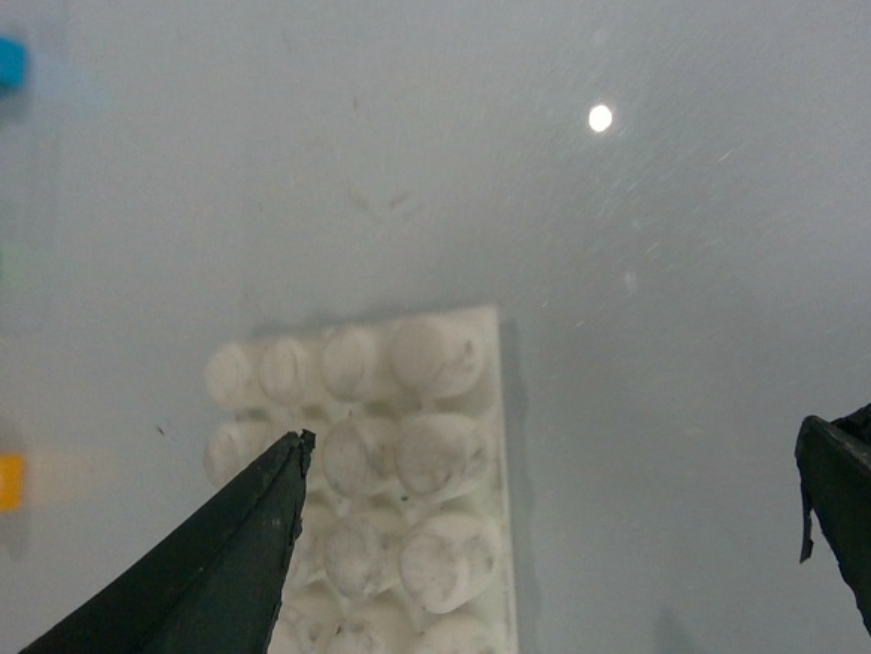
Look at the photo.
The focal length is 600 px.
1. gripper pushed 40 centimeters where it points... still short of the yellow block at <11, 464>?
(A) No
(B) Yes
A
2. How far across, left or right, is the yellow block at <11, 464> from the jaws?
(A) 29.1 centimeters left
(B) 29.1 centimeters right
A
